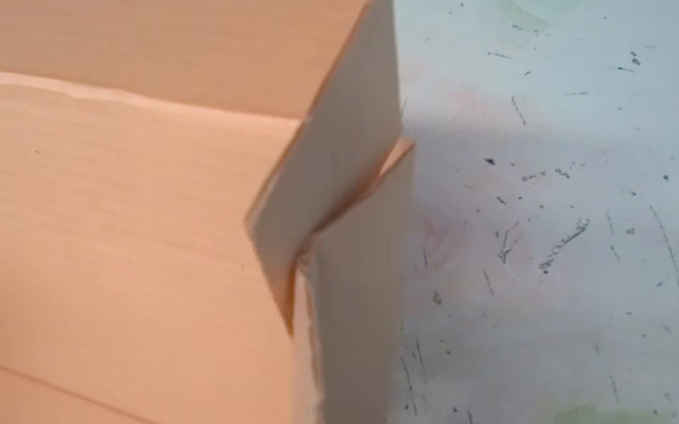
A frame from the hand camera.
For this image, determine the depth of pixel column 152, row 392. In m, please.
0.176
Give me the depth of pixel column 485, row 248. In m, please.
0.221
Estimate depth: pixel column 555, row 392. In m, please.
0.182
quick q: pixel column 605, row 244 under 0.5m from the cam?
yes
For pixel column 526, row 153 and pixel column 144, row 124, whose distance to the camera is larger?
pixel column 526, row 153
